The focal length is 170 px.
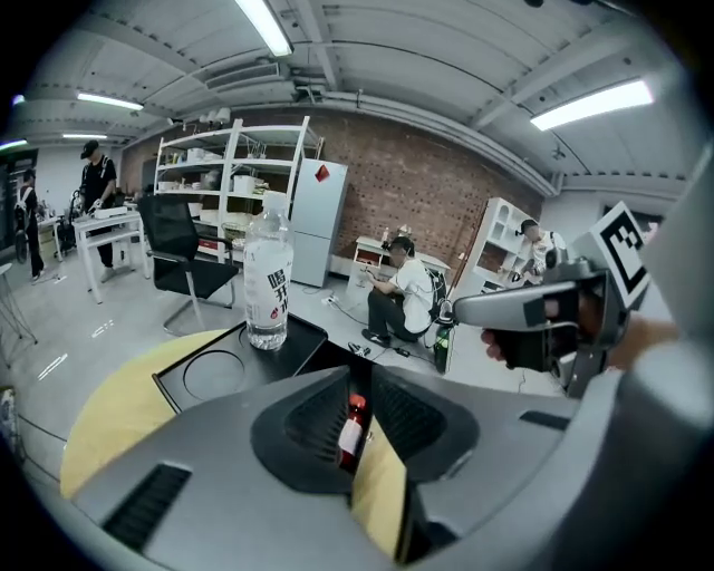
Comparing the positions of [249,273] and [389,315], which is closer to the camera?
[249,273]

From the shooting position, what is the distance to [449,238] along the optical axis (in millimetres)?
2416

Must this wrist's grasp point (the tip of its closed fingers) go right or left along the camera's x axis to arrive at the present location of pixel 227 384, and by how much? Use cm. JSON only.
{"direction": "left", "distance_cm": 17.6}

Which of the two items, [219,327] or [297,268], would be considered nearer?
[219,327]

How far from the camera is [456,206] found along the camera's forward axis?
2.227 metres

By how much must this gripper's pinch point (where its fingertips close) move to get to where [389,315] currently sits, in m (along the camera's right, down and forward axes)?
(0.238, 0.206, 1.250)

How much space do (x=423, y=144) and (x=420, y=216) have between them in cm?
108.2

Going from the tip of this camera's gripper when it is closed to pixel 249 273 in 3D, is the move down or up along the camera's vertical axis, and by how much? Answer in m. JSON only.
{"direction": "up", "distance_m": 0.065}

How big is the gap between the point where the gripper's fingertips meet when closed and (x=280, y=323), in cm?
16.3

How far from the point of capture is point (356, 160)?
6.784ft

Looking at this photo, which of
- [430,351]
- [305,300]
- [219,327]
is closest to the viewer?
[219,327]

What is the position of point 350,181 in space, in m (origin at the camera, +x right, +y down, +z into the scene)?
(-0.129, -1.462, 2.185)

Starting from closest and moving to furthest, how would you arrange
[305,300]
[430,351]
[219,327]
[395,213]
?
[219,327]
[430,351]
[305,300]
[395,213]

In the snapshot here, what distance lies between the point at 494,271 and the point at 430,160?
2140 mm

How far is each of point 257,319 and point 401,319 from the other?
127.0 cm

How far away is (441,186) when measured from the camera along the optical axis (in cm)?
213.7

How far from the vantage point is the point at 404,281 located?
130.5 centimetres

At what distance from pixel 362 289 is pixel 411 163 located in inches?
75.52

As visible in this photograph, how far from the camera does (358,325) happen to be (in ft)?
5.510

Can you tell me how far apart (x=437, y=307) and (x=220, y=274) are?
1.705 meters

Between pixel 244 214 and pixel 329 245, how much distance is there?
1.293m

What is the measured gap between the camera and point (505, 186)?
2013 millimetres

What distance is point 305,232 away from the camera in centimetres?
187.4

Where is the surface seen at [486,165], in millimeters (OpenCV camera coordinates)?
(1973, -1840, 1929)

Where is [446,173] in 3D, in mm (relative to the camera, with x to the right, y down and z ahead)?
(1270, -1618, 2053)

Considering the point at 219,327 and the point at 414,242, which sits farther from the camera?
the point at 414,242

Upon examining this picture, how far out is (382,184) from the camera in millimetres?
2186
